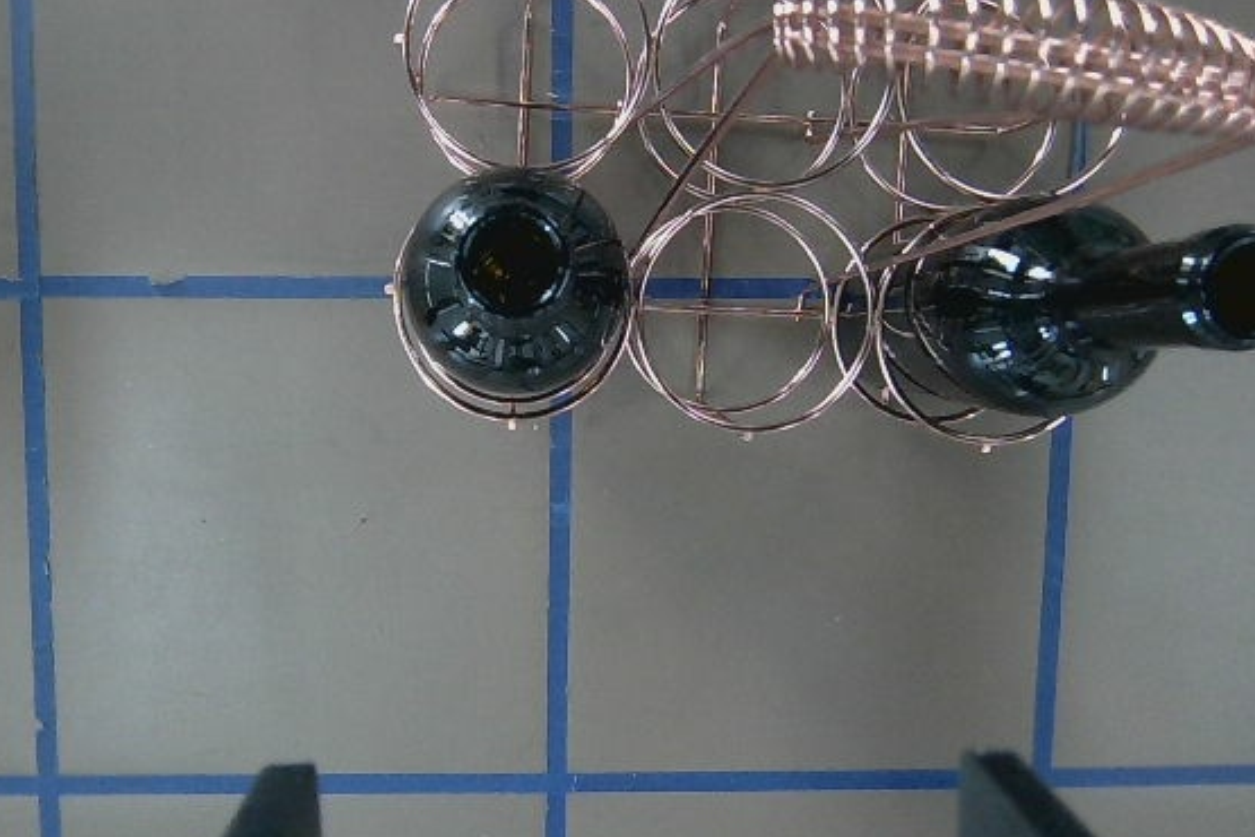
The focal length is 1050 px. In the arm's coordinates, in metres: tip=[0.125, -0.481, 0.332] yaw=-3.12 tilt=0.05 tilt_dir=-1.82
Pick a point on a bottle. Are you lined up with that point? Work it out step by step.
Bottle: pixel (1043, 315)
Going straight down, the gripper lands at: (573, 486)
Offset right in the image: about 0.136 m
Offset up in the image: about 0.073 m
Image right, in the arm's axes = (cos(yaw), sin(yaw)) = (cos(-3.12), sin(-3.12)) = (-1.000, -0.022)
Image up, in the arm's axes = (-sin(yaw), cos(yaw)) = (0.022, -1.000)
Move = offset right * image right + offset up * image up = 0.136 * (-1.000, -0.022) + 0.073 * (0.022, -1.000) = (-0.134, -0.076) m
New position = tip + move = (0.125, -0.481) + (-0.134, -0.076) = (-0.009, -0.557) m
Distance to move = sqrt((-0.134)^2 + (-0.076)^2) = 0.154 m
Lined up (within 0.02 m)? 0.154 >= 0.02, so no
